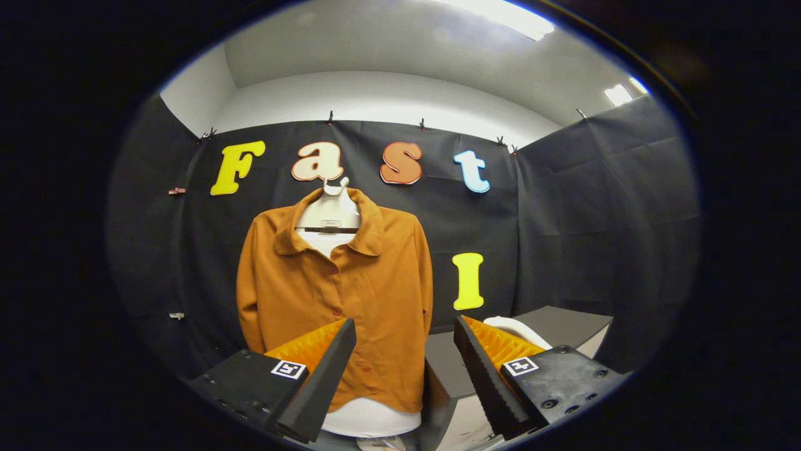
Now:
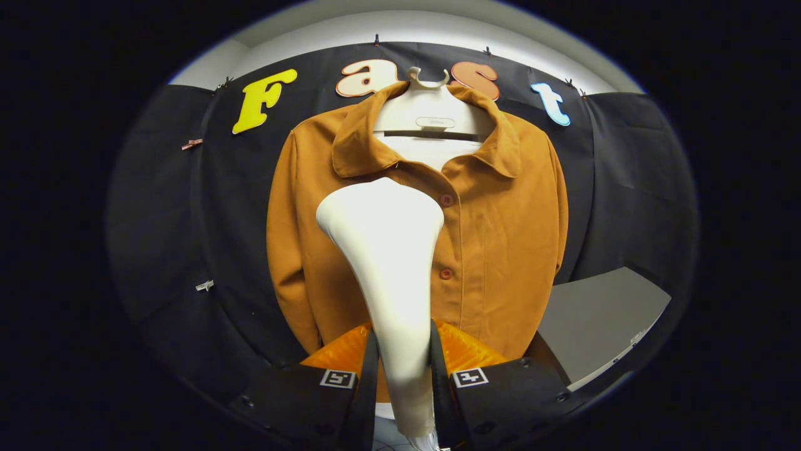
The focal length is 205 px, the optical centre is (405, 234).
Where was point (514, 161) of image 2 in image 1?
[377, 245]
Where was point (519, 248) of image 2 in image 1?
[386, 298]
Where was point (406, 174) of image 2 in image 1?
[311, 255]
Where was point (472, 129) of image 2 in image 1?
[355, 224]
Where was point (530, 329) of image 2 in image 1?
[416, 355]
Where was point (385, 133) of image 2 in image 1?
[305, 228]
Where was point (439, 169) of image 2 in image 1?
[328, 253]
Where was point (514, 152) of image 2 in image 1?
[377, 239]
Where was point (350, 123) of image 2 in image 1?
[285, 222]
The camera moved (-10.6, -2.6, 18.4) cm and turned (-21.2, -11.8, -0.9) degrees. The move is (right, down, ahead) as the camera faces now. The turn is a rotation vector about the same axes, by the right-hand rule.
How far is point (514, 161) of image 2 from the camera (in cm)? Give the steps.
Match in image 1: (377, 245)
Lens distortion: too large to triangulate
Estimated depth ≈ 21.2 cm
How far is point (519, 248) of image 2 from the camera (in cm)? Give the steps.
Match in image 1: (386, 298)
Lens distortion: too large to triangulate
Estimated depth ≈ 24.5 cm
